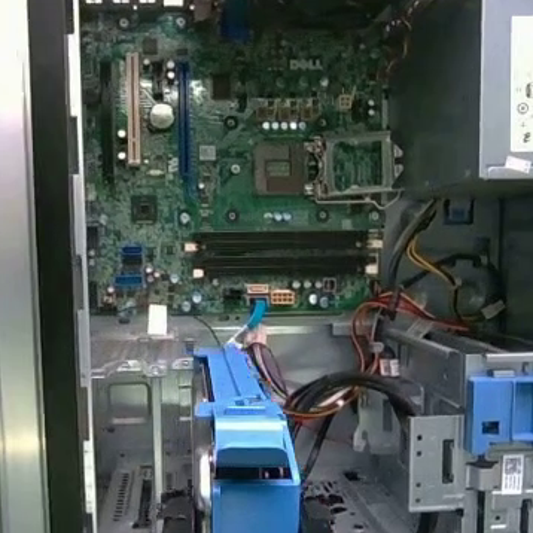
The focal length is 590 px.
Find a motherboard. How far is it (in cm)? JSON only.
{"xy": [240, 154], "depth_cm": 48.8}
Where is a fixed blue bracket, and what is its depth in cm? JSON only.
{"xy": [256, 487], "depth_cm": 14.1}
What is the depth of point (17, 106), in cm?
49.2
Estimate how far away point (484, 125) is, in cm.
35.0
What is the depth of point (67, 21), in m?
0.323
